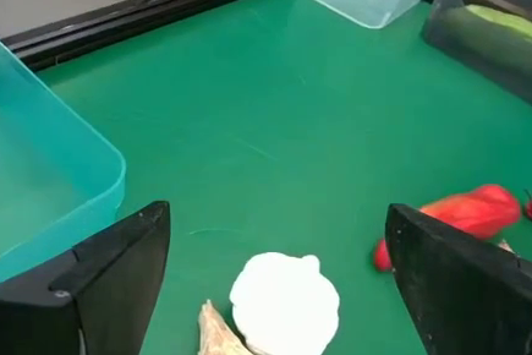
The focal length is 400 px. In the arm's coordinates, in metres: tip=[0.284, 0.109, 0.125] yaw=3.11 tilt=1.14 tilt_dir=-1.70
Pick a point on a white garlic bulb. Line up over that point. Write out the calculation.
White garlic bulb: pixel (289, 305)
Going straight down, the gripper lands: below the picture
Gap right in the picture ≈ 0.038 m
Gap up in the picture ≈ 0.022 m
Picture right, in the arm's axes = (cos(yaw), sin(yaw)) = (cos(3.11), sin(3.11)) = (-1.000, 0.032)
Picture up, in the arm's axes = (-sin(yaw), cos(yaw)) = (-0.032, -1.000)
Move = gap right * picture right + gap up * picture up = 0.038 * (-1.000, 0.032) + 0.022 * (-0.032, -1.000) = (-0.039, -0.021) m
Target = tip + move = (0.284, 0.109) + (-0.039, -0.021) = (0.245, 0.088) m
Distance to move = sqrt((-0.039)^2 + (-0.021)^2) = 0.044 m
Lined up before moving (within 0.02 m)? 0.044 >= 0.02, so no
